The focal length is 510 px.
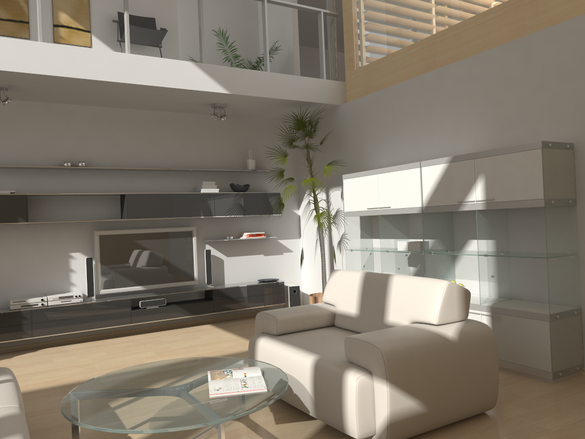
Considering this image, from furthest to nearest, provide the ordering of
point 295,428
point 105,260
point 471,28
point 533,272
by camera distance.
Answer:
point 105,260, point 471,28, point 533,272, point 295,428

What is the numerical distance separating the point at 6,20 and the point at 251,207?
344 cm

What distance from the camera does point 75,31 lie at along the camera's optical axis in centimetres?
584

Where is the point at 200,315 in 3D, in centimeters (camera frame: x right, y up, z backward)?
(-118, -124, -653)

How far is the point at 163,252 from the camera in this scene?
20.4 feet

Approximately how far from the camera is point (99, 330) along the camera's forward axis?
590 centimetres

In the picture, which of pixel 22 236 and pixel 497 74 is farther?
pixel 22 236

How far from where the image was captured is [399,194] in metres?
4.96

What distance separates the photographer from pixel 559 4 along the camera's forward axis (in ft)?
13.2

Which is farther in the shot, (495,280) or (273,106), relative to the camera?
(273,106)

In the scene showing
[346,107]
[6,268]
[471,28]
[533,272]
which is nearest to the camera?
[533,272]

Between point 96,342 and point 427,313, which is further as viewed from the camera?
point 96,342

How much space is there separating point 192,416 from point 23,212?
3.87 m

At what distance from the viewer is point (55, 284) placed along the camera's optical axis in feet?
18.6

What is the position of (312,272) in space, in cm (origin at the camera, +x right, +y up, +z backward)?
(28, -75, -708)

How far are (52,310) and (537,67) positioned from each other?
520cm

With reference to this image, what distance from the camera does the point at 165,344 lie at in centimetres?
538

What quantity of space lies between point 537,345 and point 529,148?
4.79ft

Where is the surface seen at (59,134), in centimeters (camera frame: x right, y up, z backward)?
(-264, 96, -574)

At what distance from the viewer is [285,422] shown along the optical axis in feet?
10.4

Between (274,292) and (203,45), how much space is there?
3204mm

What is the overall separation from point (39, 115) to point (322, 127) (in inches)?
134

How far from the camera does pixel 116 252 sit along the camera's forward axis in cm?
593
